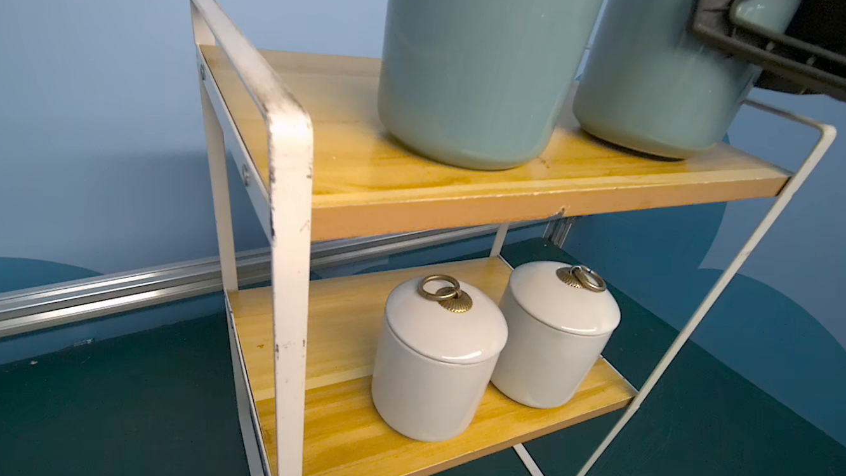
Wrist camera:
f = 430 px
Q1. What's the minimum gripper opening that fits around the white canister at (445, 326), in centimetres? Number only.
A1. 6.7

